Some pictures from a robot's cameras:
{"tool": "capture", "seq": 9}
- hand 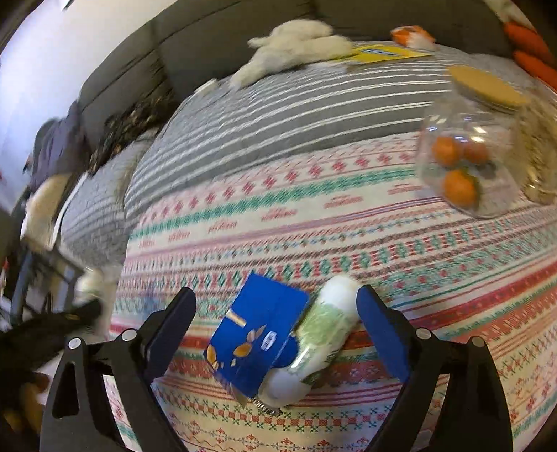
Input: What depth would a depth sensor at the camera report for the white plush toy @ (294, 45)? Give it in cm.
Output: 33.8 centimetres
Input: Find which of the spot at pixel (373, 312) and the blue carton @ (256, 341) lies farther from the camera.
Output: the blue carton @ (256, 341)
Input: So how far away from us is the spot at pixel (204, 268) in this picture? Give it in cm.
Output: 23.6 centimetres
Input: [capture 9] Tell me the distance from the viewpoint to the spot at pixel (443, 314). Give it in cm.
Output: 12.8 centimetres
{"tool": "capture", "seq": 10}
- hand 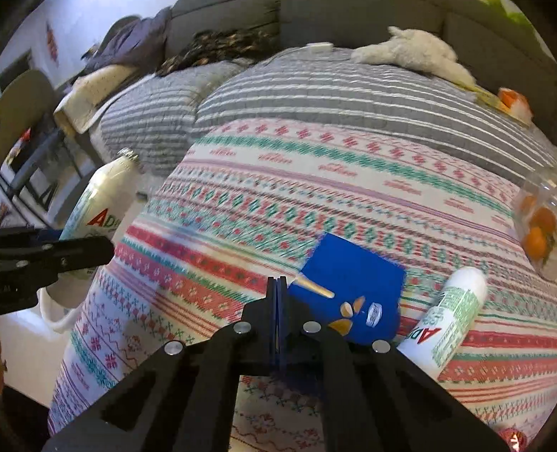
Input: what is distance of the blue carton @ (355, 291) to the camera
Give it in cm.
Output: 13.1 centimetres
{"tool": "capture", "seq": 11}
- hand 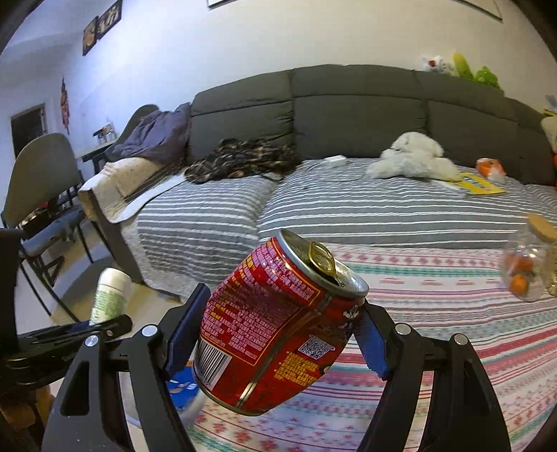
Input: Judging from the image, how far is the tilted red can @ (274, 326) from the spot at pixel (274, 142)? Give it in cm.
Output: 87.4 centimetres
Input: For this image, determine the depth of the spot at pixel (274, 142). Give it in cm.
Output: 86.4 centimetres
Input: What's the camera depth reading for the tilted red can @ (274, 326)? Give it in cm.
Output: 8.0 centimetres
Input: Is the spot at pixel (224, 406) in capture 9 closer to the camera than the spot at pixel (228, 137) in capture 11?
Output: yes
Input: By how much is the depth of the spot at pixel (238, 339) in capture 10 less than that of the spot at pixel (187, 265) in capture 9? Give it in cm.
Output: 17.6 centimetres
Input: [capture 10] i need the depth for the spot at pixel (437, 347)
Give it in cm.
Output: 8.5 centimetres
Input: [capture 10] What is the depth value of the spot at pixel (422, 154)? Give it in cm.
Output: 21.4 centimetres
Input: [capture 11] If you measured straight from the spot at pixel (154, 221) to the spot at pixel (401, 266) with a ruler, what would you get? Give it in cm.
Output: 62.6 centimetres
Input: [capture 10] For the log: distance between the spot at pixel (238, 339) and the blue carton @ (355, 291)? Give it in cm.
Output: 8.8 centimetres
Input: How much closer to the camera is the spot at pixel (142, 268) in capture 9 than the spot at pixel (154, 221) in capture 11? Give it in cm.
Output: 29.8 centimetres
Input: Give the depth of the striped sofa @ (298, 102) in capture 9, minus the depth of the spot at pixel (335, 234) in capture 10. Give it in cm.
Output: 9.8 centimetres
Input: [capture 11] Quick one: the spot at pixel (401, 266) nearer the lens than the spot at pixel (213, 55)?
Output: yes
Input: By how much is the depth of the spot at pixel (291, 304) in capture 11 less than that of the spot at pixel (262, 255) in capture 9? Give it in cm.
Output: 14.3 centimetres
